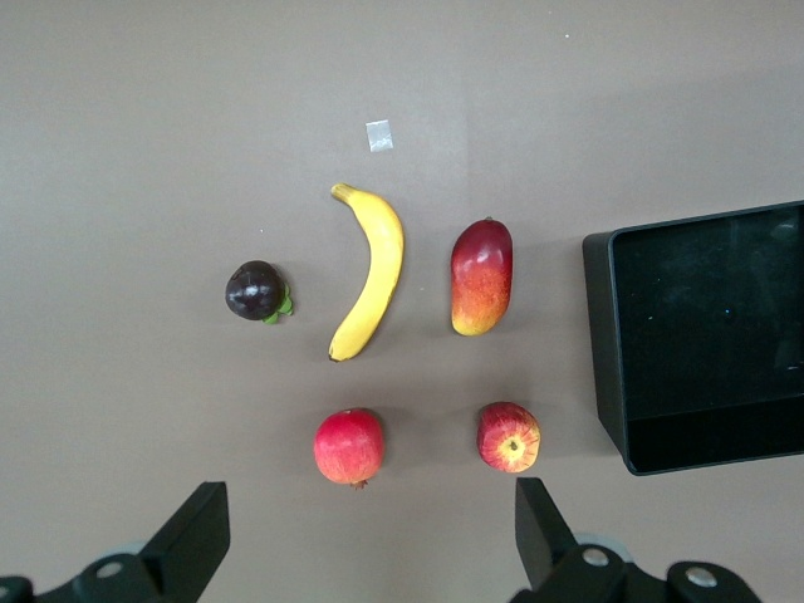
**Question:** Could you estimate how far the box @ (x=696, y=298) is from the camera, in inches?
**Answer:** Roughly 21.1 inches.

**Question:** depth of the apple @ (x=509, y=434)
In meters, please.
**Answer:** Roughly 0.503 meters.

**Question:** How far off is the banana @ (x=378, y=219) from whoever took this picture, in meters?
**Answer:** Roughly 0.498 meters.

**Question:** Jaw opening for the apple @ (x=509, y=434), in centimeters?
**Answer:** Roughly 6.4 centimeters.

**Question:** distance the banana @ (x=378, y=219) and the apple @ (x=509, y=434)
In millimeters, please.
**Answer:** Roughly 259 millimeters.

